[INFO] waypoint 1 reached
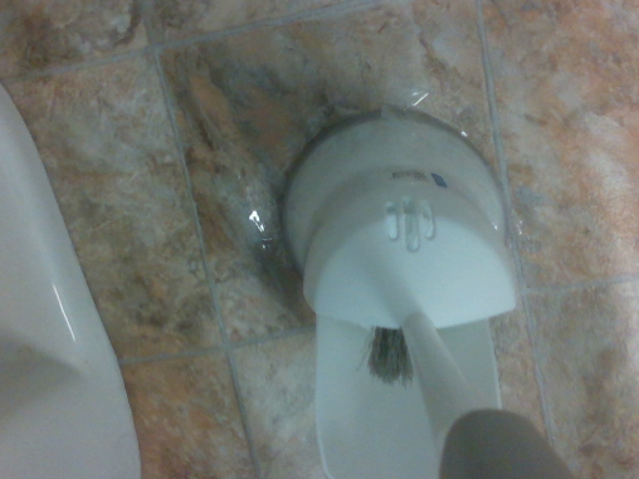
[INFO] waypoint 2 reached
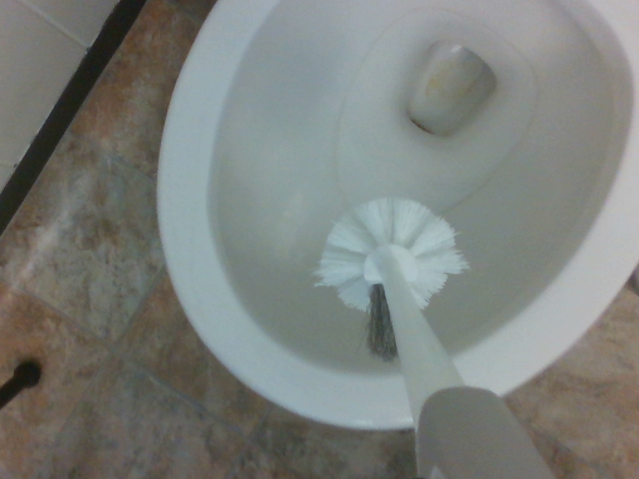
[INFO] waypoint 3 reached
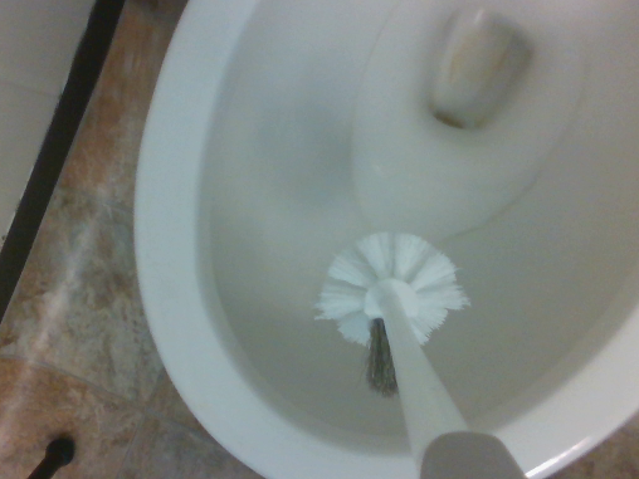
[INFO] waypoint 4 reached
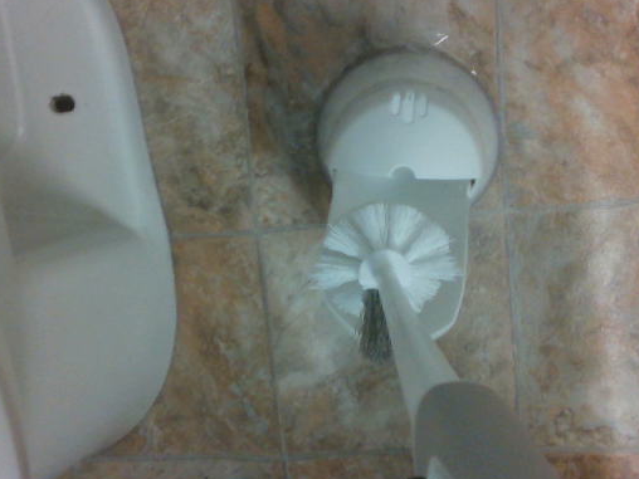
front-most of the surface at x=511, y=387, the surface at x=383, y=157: The surface at x=383, y=157.
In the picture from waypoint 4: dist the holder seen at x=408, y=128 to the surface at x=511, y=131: 19.5 centimeters.
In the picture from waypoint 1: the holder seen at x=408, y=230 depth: 31.3 centimeters.
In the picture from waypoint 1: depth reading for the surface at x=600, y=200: 47.7 centimeters.
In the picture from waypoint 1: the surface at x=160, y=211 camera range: 49.6 centimeters.
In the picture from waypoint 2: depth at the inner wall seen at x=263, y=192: 66.3 centimeters.
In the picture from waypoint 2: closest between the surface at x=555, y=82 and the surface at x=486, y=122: The surface at x=555, y=82.
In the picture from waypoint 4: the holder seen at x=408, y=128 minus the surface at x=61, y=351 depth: -10.4 centimeters.
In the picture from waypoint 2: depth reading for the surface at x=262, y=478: 94.2 centimeters.
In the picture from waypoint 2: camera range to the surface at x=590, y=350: 92.1 centimeters.
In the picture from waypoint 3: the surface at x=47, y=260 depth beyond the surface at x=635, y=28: 37.0 centimeters.
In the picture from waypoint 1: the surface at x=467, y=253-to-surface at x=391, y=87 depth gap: 15.7 centimeters.
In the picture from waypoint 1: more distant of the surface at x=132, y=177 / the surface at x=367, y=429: The surface at x=132, y=177.
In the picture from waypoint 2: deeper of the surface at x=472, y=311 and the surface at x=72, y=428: The surface at x=72, y=428.
